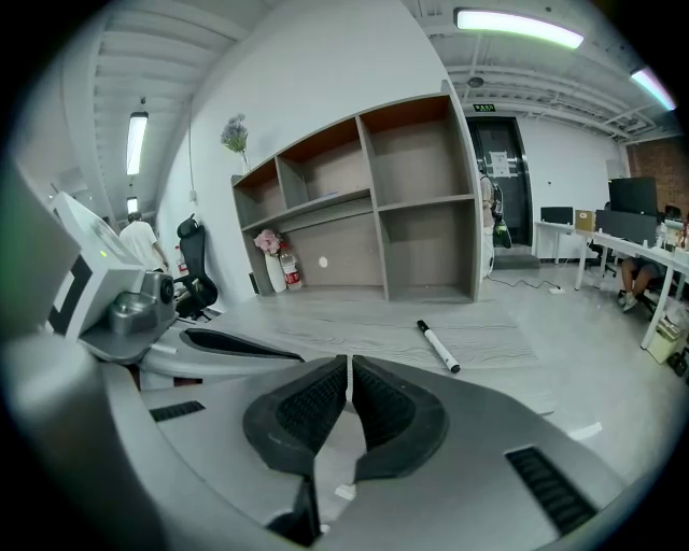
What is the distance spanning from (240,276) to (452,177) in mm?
1319

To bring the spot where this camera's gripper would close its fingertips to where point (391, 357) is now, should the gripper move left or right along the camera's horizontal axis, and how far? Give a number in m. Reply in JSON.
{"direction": "right", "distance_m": 0.086}

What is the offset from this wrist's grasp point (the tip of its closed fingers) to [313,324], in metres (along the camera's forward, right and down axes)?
(0.328, -0.087, 0.079)

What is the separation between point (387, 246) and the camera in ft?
1.587

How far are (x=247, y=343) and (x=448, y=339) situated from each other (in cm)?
33.3

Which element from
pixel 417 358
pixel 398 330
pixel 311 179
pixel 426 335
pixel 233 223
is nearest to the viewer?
pixel 417 358

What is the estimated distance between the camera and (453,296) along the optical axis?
426 millimetres

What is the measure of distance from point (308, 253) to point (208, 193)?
1.103 meters

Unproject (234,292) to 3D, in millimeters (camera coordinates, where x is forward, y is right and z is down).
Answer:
(1194, -951, 127)

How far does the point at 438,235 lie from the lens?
1.559ft

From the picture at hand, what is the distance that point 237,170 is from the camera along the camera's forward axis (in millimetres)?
753

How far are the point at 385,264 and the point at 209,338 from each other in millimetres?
432

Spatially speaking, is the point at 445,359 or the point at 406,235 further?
the point at 406,235

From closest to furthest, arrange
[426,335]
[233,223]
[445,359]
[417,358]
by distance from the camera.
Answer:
[445,359] → [417,358] → [426,335] → [233,223]

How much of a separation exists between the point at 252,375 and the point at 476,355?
0.324 meters

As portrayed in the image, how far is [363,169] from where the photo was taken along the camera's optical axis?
0.499 metres

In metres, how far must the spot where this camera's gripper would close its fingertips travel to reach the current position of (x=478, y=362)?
0.262

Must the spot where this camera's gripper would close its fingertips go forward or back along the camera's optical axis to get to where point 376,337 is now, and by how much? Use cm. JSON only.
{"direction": "forward", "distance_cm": 23.3}

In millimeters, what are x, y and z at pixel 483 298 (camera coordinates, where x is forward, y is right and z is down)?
(372, 379, 60)

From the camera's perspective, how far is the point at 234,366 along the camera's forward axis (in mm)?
71

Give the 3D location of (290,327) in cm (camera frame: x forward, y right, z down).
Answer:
(43.8, -16.5, 14.5)

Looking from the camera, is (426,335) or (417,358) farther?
(426,335)

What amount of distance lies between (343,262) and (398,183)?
35.5 centimetres

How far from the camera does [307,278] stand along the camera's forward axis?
770 millimetres

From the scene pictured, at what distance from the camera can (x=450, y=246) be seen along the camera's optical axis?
1.538ft

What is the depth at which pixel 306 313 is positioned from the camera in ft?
1.662
